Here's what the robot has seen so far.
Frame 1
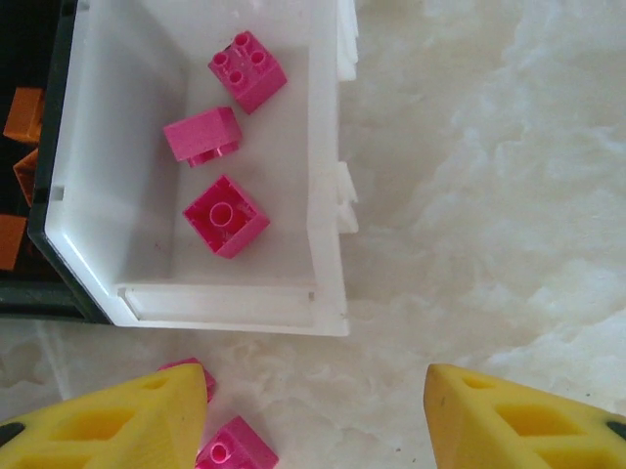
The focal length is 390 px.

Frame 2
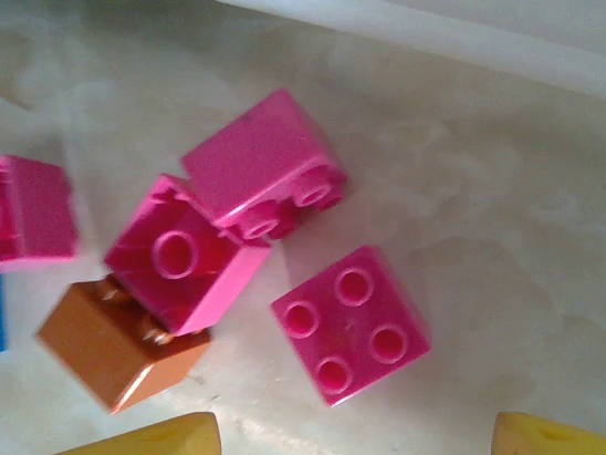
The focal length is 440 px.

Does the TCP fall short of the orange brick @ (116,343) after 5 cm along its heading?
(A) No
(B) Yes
(A)
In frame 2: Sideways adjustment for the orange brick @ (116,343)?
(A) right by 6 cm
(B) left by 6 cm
(B)
